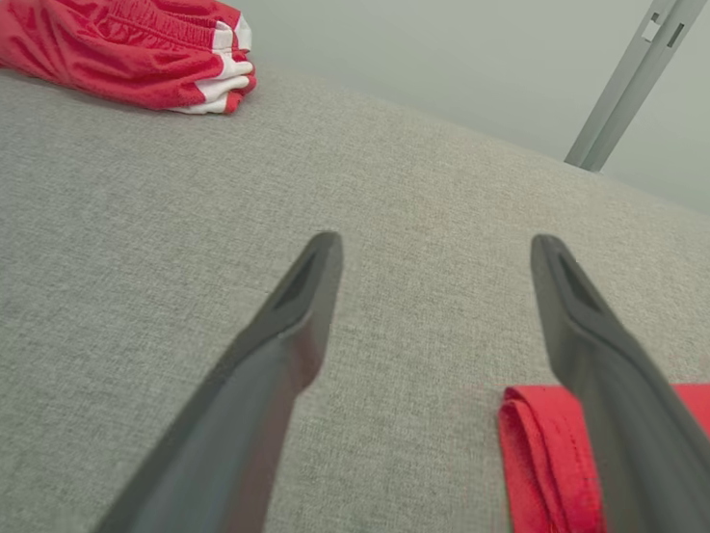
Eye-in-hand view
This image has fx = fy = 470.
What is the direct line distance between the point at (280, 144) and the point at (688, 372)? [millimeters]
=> Just about 288 millimeters.
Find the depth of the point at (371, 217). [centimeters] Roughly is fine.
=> 28 centimeters from the camera.
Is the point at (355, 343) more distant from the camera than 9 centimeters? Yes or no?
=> yes
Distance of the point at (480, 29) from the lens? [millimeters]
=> About 641 millimeters from the camera.
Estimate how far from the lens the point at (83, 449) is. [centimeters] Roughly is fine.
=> Estimated at 17 centimeters.
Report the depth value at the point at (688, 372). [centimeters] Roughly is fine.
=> It's 24 centimeters away.
